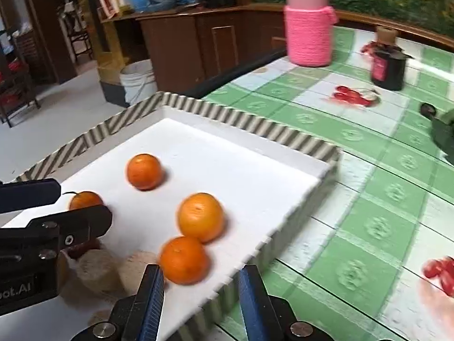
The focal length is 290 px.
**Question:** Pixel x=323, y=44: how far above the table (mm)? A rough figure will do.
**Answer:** around 40 millimeters

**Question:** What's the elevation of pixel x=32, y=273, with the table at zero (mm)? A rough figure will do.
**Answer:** around 95 millimeters

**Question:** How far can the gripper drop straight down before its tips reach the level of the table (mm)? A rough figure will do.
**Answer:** around 52 millimeters

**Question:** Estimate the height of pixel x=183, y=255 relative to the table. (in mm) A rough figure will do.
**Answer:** around 24 millimeters

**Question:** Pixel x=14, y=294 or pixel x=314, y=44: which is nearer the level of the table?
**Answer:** pixel x=314, y=44

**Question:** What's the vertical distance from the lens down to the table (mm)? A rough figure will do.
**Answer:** around 167 millimeters

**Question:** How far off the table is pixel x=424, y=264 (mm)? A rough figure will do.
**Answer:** around 0 millimeters

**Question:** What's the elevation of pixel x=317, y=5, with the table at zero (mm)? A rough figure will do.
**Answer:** around 107 millimeters

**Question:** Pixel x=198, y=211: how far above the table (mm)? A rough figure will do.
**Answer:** around 28 millimeters

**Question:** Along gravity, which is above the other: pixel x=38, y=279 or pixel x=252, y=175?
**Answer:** pixel x=38, y=279

